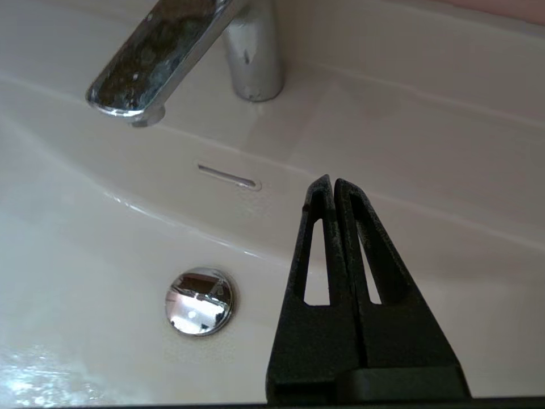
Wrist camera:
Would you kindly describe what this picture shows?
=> A black two-fingered gripper is positioned over a pale sink basin with a shiny metal tap and a round metal drain plug.
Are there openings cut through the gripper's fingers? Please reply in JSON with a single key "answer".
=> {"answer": "yes"}
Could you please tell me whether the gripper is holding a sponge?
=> No, it isn't.
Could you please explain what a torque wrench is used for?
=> A torque wrench is used to tighten bolts or nuts to a specific torque.
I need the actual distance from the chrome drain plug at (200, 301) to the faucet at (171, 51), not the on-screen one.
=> 23.7 cm
